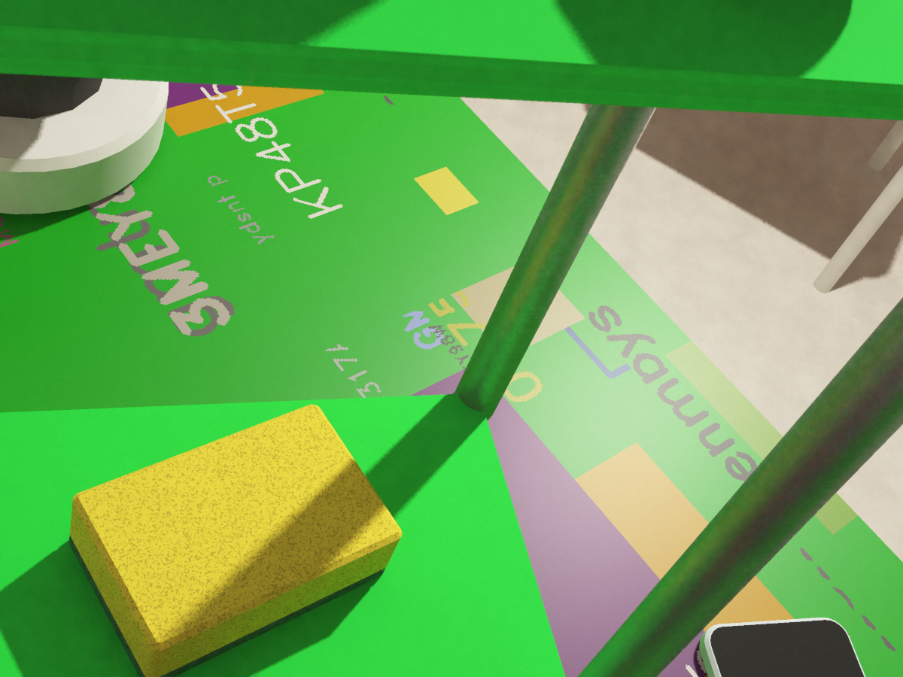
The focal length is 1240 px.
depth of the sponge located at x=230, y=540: 44.8 cm
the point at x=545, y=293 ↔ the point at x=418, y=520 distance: 10.9 cm
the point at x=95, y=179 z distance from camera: 56.8 cm
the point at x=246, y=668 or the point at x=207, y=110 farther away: The point at x=207, y=110
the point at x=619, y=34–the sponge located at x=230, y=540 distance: 29.2 cm
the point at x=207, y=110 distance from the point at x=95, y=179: 9.7 cm
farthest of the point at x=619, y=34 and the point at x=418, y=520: The point at x=418, y=520
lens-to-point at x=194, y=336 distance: 55.3 cm
